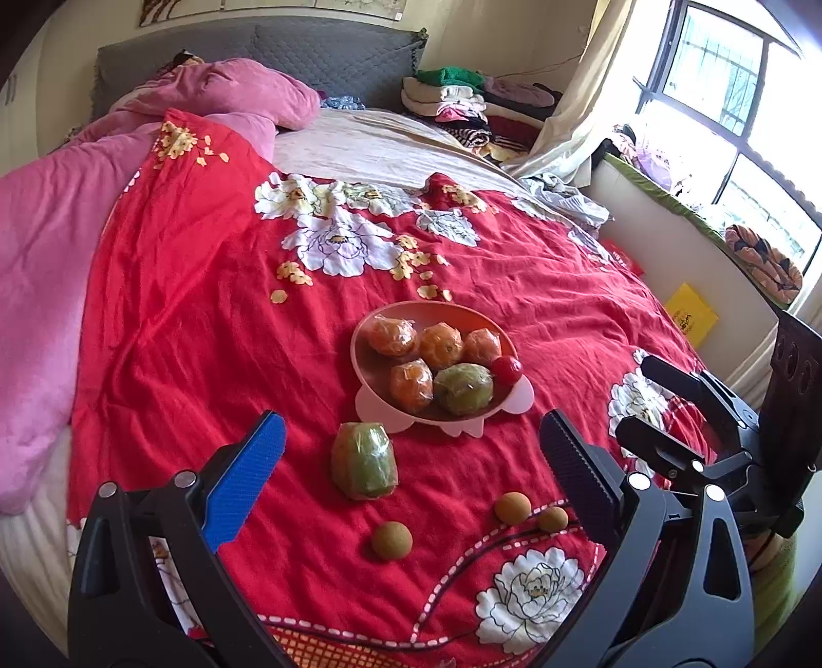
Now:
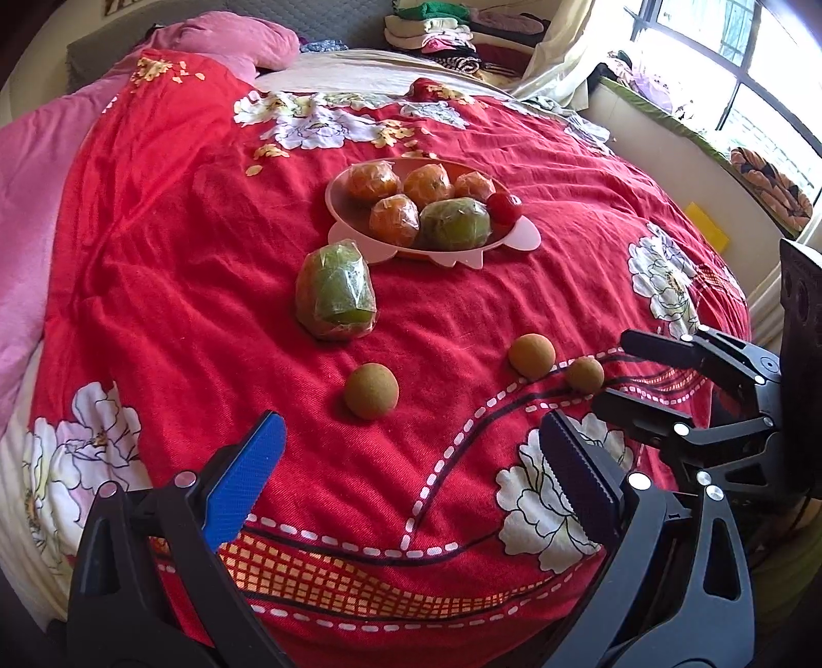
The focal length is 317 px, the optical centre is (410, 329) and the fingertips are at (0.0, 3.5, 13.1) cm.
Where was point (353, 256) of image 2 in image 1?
[382, 441]
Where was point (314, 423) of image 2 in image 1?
[351, 564]
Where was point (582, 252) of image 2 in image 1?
[569, 404]
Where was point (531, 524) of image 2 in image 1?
[499, 625]
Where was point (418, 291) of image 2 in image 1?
[428, 455]
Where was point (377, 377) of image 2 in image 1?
[398, 534]
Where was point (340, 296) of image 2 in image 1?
[373, 479]
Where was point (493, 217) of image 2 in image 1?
[495, 380]
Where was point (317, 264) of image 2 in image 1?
[353, 449]
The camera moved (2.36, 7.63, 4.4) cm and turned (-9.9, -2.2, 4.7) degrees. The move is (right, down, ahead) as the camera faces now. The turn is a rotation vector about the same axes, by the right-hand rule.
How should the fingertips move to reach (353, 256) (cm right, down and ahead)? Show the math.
Match in image 1: (382, 441)
Lens distortion: small
Without the rotation = (382, 441) rotated by (9.9, 2.2, -4.7) degrees = (402, 384)
Shift in y = 384 − 256 = 128 px
Pixels from centre = 384 − 329 = 55 px
Depth = (focal length × move down − pixels from centre × move ahead) ÷ shift = (317 × 7.63 − 55 × 4.4) ÷ 128 = (2418.71 − 242) ÷ 128 = 2176.71 ÷ 128 = 17.0 cm
Right of the camera = (x − centre x) × depth ÷ focal length = (353 − 410) × 17.0 ÷ 317 = -3.1 cm
Down from the camera = (y − centre y) × depth ÷ focal length = (256 − 329) × 17.0 ÷ 317 = -3.9 cm
From the fingertips = (right, down, depth) − fingertips = (-3.1, -3.9, 17.0) − (0.0, 3.5, 13.1) = (-3.1, -7.4, 3.9) cm
Would the fingertips close on that exact spot? no
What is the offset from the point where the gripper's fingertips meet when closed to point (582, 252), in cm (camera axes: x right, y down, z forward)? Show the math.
Match in image 1: (569, 404)
Lens distortion: too large to triangulate
Depth by eye ≈ 23.1 cm
Right of the camera ≈ 14.4 cm
Down from the camera ≈ -6.4 cm
From the fingertips = (right, down, depth) − fingertips = (14.4, -6.4, 23.1) − (0.0, 3.5, 13.1) = (14.4, -9.9, 10.0) cm
Would the fingertips close on that exact spot? no
